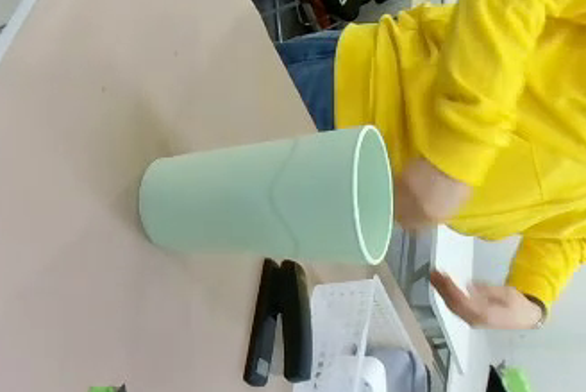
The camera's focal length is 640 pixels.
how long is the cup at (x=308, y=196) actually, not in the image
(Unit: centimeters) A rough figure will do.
Approximately 18 centimeters.

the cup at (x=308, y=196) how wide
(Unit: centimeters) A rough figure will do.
Approximately 7 centimeters.

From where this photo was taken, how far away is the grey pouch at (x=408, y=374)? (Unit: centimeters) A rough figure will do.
Approximately 83 centimeters.

